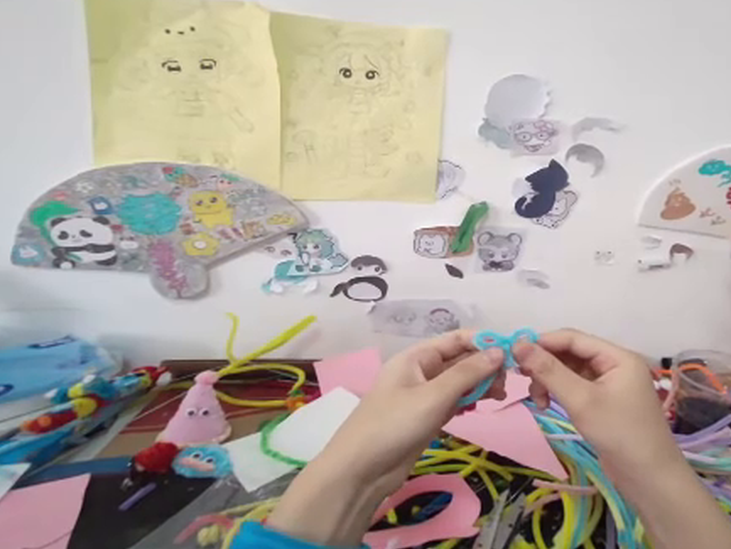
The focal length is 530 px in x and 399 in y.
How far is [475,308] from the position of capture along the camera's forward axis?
761mm

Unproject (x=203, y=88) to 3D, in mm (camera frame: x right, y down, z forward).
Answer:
(-193, -296, 662)

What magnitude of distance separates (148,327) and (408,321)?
1.099 ft

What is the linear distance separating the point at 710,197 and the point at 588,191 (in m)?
0.185

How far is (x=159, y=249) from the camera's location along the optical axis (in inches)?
29.89

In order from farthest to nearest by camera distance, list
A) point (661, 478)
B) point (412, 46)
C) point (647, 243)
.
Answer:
point (647, 243) → point (412, 46) → point (661, 478)

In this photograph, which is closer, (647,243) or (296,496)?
(296,496)

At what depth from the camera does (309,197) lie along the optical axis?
0.714 metres

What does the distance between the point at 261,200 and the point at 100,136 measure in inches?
8.27

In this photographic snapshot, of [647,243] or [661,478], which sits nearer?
[661,478]

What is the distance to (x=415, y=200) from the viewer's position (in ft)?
2.298

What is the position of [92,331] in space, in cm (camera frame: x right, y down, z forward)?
(-33.8, 8.5, 83.4)

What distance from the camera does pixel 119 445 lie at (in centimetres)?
68.3

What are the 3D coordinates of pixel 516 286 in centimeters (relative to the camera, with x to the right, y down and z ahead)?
(21.2, 2.5, 74.7)

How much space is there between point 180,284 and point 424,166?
1.211 feet

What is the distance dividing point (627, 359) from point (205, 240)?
0.572 metres

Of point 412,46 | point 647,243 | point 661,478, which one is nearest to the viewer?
point 661,478

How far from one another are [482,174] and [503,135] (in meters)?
0.074

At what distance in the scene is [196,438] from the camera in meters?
0.631

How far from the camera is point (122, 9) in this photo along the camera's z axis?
0.631 metres

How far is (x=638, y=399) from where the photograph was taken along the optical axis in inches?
11.40

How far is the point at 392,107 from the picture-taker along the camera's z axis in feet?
2.128

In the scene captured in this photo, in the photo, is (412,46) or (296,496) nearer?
(296,496)
